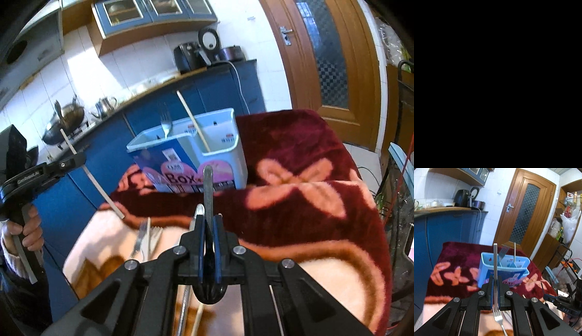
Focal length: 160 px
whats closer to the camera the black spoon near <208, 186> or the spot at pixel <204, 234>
the spot at pixel <204, 234>
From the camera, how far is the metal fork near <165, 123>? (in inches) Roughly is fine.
10 inches
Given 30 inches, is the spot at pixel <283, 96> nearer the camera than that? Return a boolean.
false
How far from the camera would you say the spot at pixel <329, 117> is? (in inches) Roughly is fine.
38 inches
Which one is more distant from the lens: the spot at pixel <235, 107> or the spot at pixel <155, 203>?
the spot at pixel <235, 107>
